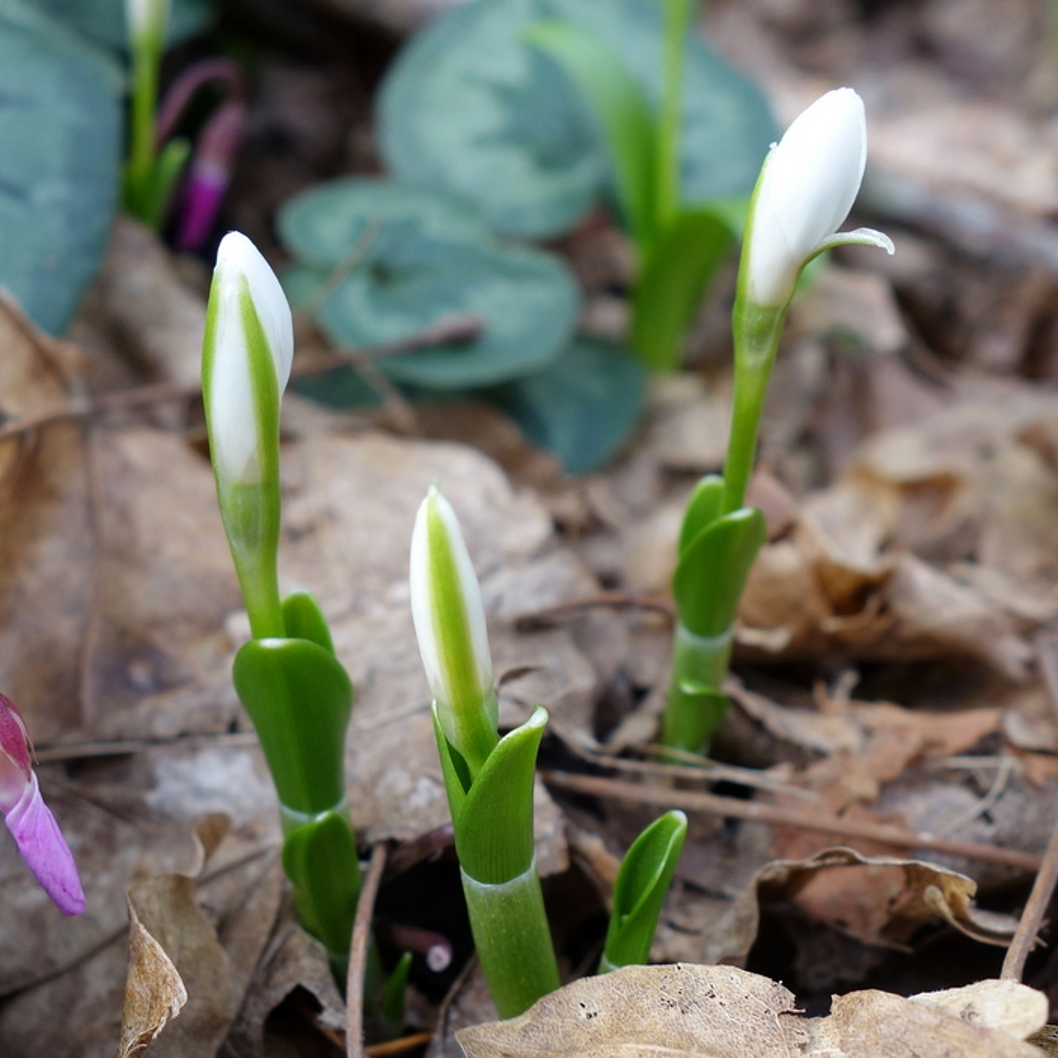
> I need to know if the emerging green shoot @ (284, 626) is closer than 10 centimetres to the camera. Reply YES or NO.
NO
> In three-dimensional space, how far apart are the surface at (163, 627) and the emerging green shoot @ (284, 626), in cm? Digits only.
5.2
> How much distance separates the camera from the surface at (388, 725), in cm? Digits only.
18.0
> Out of the surface at (241, 342) and the surface at (321, 877), which is closer in?
surface at (241, 342)
> Can you tell how far the surface at (163, 627) is from the camera, in cm? Digits only.
19.2
> Between the surface at (388, 725) and the surface at (241, 342), how far is it, in cm? Digits only.
6.4
